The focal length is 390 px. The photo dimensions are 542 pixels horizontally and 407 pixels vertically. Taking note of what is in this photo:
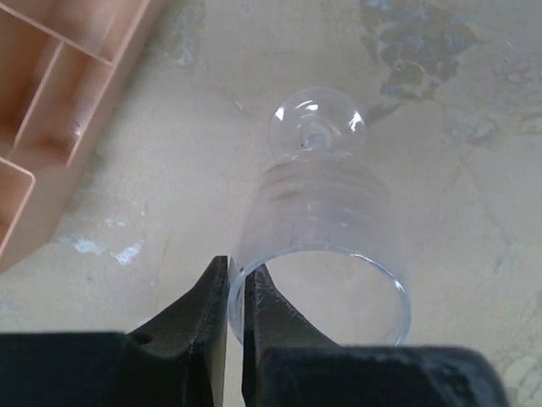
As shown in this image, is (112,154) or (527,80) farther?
(527,80)

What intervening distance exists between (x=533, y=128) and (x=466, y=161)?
0.218ft

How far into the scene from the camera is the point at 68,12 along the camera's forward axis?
26.6cm

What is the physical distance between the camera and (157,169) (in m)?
0.324

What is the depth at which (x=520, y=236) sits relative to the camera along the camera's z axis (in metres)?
0.370

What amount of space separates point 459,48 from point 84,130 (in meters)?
0.306

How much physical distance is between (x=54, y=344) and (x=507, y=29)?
0.398 m

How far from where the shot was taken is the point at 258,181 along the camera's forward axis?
0.334 m

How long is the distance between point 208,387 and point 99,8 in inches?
11.27

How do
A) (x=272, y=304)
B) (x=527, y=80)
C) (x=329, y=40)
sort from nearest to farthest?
1. (x=272, y=304)
2. (x=329, y=40)
3. (x=527, y=80)

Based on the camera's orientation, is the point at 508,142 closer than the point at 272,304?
No

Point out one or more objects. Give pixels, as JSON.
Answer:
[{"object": "wine glass", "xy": [322, 226]}]

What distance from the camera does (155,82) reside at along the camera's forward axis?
0.309m

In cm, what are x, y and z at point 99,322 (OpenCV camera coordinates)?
(-15.5, 10.7, 34.8)

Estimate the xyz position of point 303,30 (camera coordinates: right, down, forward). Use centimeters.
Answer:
(2.6, -13.9, 31.1)

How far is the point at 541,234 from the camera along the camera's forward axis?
37.2 centimetres

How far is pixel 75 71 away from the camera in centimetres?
27.6

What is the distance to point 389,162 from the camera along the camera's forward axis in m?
0.342
